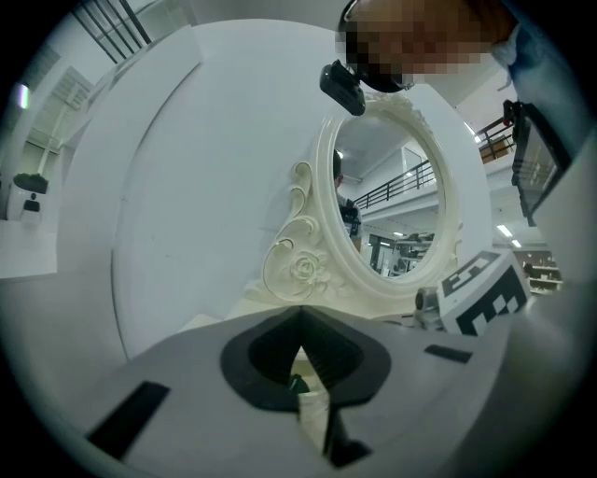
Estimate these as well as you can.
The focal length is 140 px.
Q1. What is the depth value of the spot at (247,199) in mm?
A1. I'd say 339 mm.

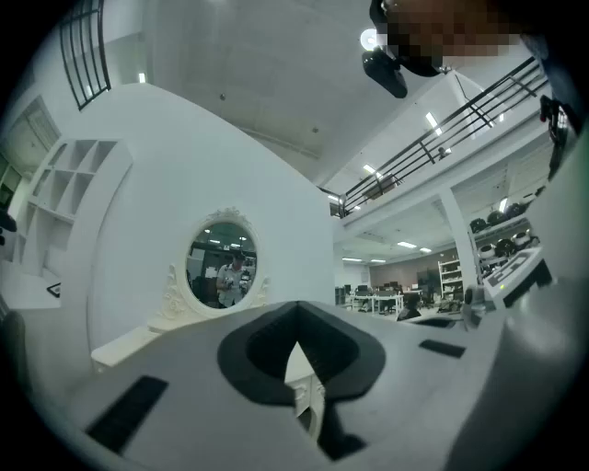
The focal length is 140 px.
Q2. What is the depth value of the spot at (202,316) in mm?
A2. I'd say 624 mm.

